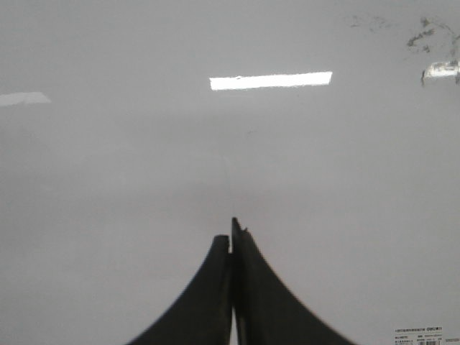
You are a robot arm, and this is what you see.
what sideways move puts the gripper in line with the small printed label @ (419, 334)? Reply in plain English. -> In the left-right direction, the small printed label @ (419, 334) is displaced from the claw by 18.6 centimeters right.
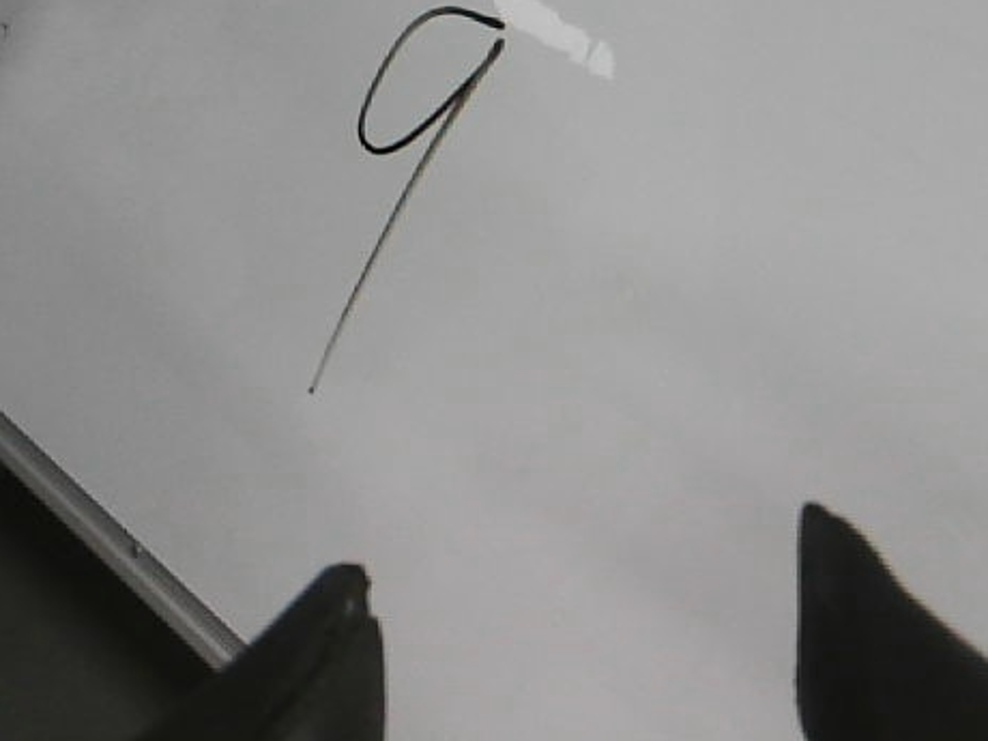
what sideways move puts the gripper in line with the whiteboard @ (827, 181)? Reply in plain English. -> In the left-right direction, the whiteboard @ (827, 181) is displaced from the claw by 7.8 centimeters right.
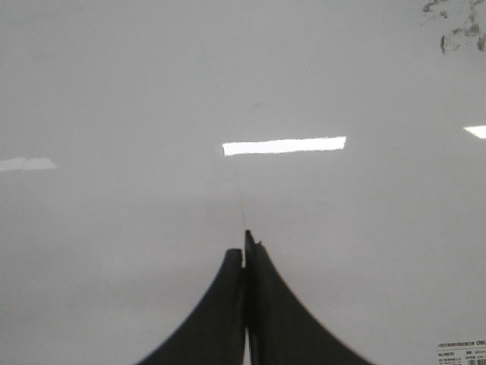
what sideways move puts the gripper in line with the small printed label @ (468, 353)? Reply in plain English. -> In the left-right direction, the small printed label @ (468, 353) is displaced from the claw by 17.9 centimeters right.
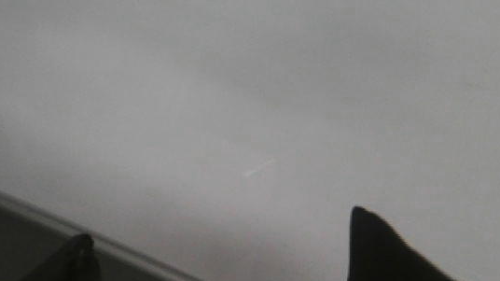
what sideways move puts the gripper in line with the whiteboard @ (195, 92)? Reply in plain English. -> In the left-right direction, the whiteboard @ (195, 92) is displaced from the claw by 2.1 centimeters left.
